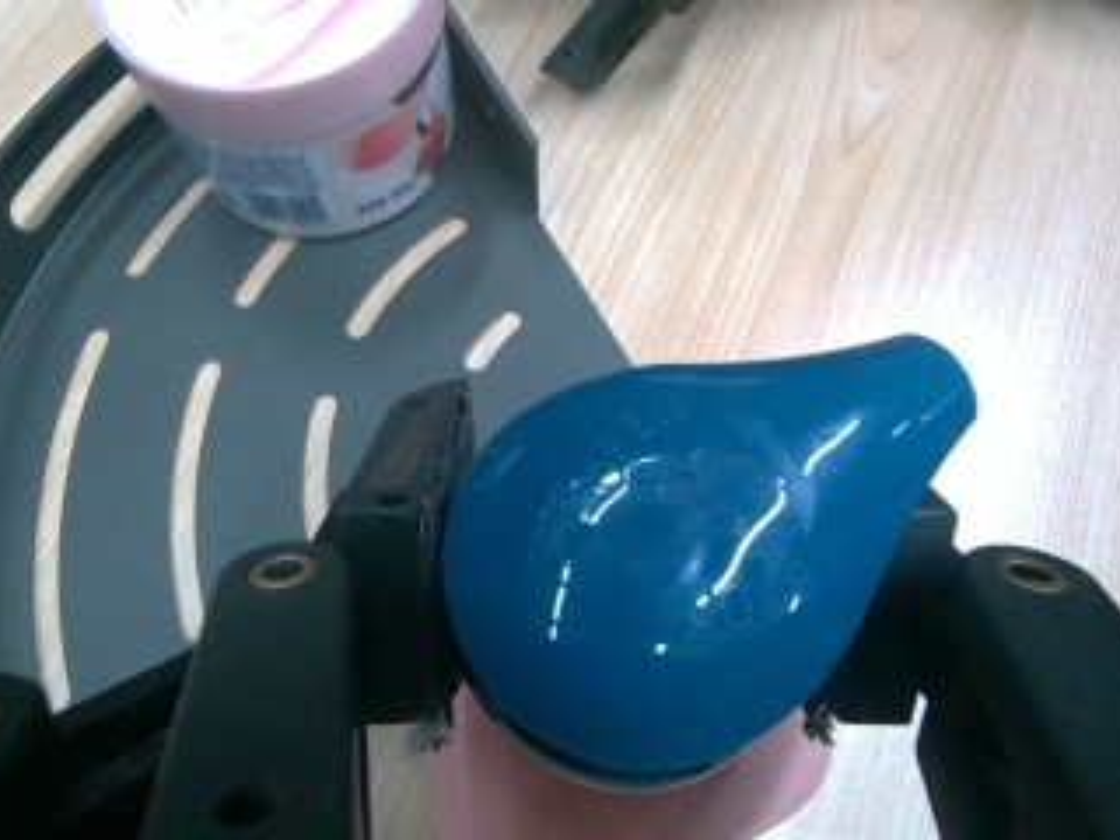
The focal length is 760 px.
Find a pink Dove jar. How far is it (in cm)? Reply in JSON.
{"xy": [299, 85], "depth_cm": 19.5}
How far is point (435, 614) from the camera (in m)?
0.08
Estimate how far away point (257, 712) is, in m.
0.06
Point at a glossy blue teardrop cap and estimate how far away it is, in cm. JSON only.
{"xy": [684, 502], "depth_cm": 7.5}
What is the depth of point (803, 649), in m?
0.07
